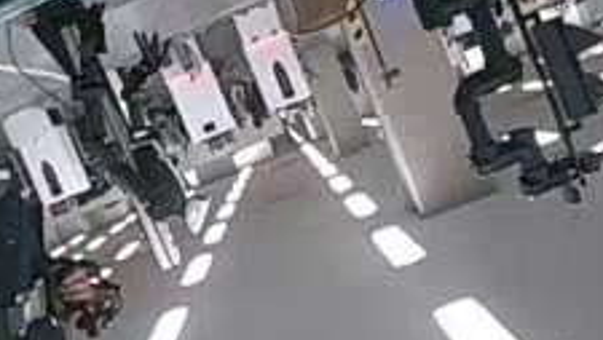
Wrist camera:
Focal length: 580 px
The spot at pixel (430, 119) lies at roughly 5.51 m from the camera.
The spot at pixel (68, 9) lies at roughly 2.29 m from the camera.
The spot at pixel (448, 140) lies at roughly 5.57 m from the camera.
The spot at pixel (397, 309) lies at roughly 4.08 m from the camera.
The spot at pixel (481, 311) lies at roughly 3.63 m from the camera.
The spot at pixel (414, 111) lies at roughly 5.48 m from the camera.
